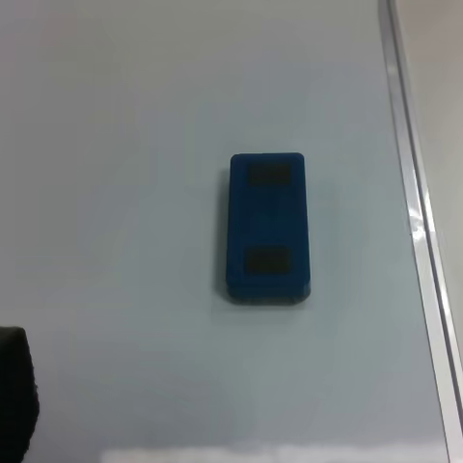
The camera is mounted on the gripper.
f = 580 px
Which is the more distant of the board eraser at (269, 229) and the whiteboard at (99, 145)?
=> whiteboard
